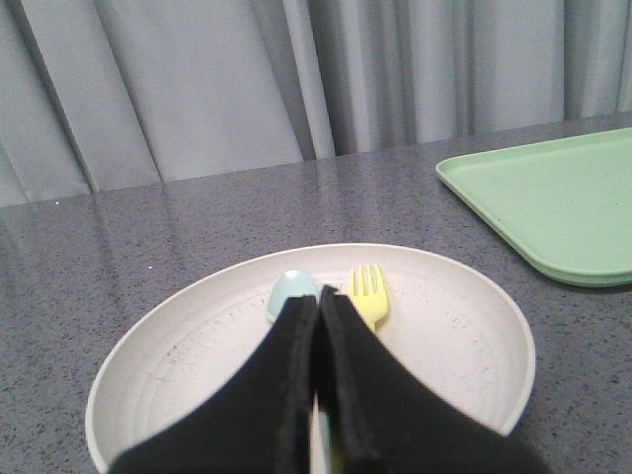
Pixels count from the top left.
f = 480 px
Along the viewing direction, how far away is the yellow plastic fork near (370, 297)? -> 29 cm
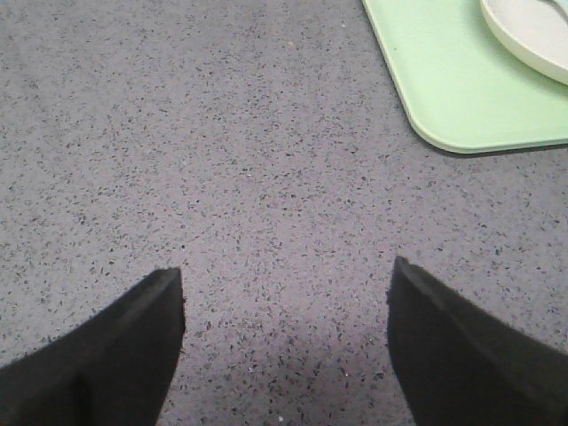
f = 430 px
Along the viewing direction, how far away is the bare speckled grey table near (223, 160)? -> 29 cm
